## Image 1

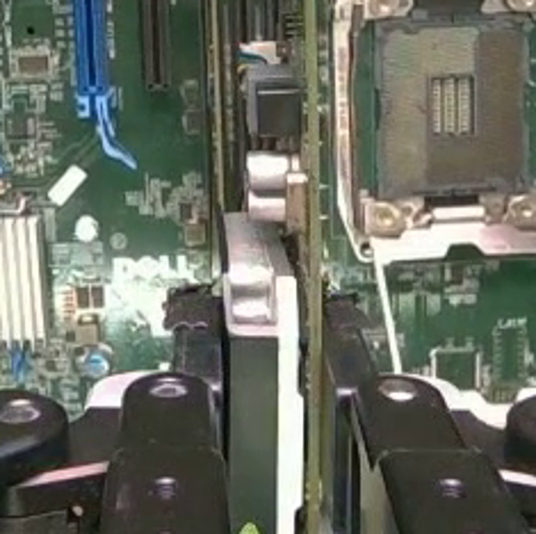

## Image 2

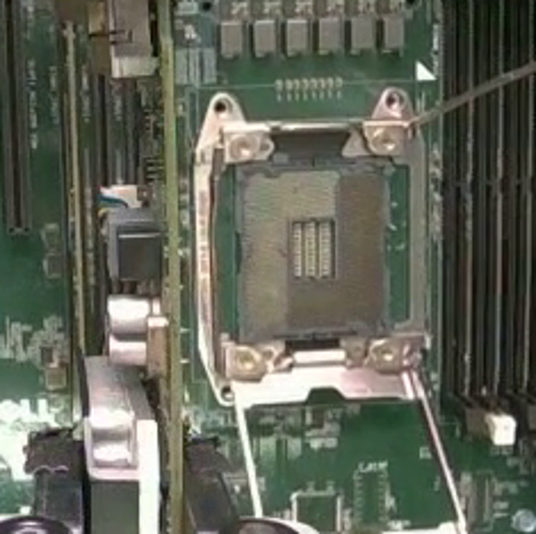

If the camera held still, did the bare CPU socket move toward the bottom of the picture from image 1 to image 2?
yes
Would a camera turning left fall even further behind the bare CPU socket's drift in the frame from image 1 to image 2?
no
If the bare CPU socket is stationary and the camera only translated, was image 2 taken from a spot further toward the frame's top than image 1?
yes
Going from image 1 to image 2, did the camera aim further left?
no
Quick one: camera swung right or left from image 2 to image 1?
left
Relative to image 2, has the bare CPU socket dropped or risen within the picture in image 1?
risen
